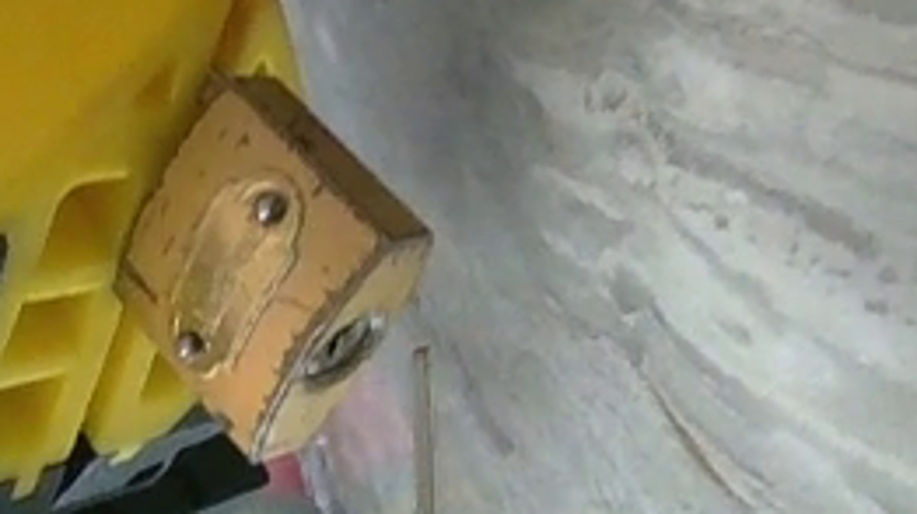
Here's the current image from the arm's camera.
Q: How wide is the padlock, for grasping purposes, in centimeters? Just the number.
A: 2.5
